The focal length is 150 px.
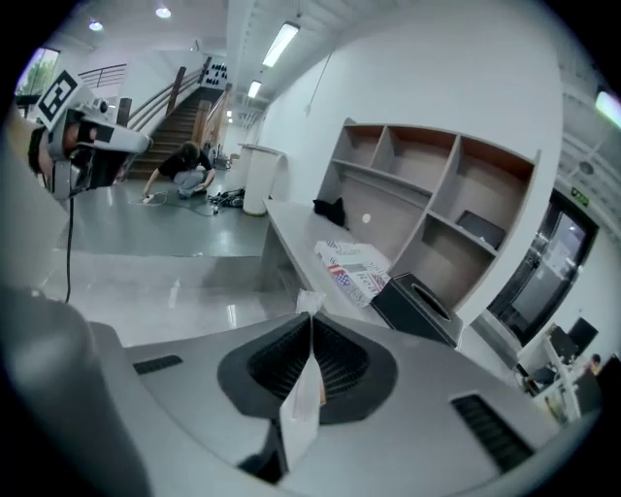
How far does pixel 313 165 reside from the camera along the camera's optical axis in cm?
123.0

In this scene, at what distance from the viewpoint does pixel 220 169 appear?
12.226ft

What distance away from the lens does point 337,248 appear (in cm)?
50.4

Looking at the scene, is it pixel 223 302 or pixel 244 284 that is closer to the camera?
pixel 223 302

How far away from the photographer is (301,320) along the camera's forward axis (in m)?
0.10

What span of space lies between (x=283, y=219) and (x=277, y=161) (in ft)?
4.07

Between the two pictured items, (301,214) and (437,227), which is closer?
(437,227)

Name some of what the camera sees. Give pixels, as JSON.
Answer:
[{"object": "small flat white packet", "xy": [300, 398]}]

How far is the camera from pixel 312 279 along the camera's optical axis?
15.06 inches

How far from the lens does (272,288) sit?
3.890 ft

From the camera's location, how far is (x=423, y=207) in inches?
19.54

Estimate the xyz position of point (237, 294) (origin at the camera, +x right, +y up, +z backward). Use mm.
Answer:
(-576, -381, -1014)

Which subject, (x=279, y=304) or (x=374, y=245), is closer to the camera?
(x=374, y=245)

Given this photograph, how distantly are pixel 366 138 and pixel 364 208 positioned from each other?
0.42m

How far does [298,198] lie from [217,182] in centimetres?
208.1

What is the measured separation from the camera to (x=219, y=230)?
1172 mm

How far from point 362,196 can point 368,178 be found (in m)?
0.10

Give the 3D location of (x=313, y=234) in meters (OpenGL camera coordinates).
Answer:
(0.005, 0.045, -0.633)
